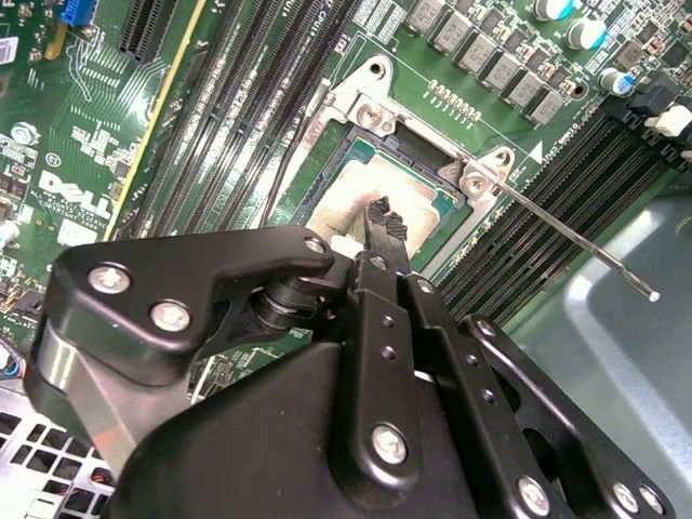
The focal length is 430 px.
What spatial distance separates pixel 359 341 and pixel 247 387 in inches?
0.94

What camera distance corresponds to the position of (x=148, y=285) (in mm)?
72

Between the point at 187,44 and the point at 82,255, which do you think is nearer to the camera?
the point at 82,255

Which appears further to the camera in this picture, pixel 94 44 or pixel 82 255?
pixel 94 44

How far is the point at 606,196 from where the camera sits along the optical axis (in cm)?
16.2

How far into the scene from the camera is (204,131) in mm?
148

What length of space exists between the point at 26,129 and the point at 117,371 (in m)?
0.126

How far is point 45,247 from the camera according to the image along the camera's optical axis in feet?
0.566

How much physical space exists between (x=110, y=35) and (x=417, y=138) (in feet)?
0.346

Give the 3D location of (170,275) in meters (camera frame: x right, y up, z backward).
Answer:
(-0.032, -0.003, -0.077)

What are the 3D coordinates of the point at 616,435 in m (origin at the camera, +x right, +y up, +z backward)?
(0.091, -0.059, -0.141)

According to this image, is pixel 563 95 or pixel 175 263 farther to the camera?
pixel 563 95

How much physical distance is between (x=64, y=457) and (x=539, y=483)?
0.850 feet

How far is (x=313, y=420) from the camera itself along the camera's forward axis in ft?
0.226

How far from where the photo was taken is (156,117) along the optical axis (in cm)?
11.5

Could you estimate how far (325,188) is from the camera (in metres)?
0.156

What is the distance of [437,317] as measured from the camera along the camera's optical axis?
11.3 centimetres
